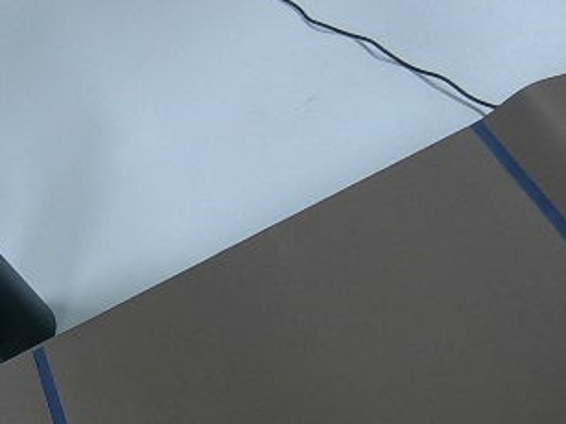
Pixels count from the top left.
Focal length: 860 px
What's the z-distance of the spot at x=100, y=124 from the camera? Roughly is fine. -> 96 cm.
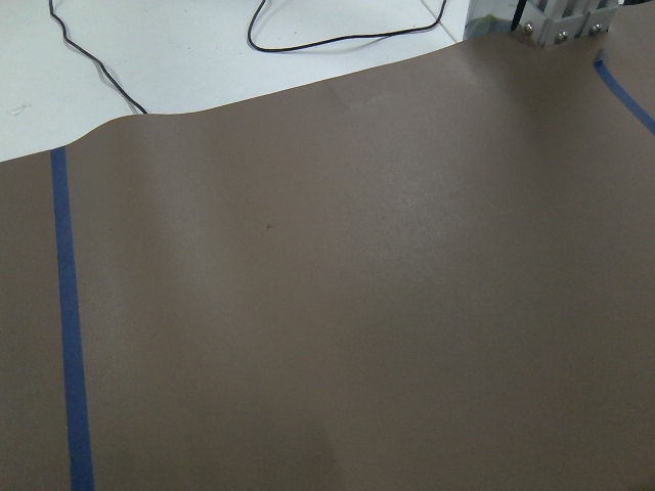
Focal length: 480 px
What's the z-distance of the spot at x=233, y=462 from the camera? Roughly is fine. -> 22 cm.
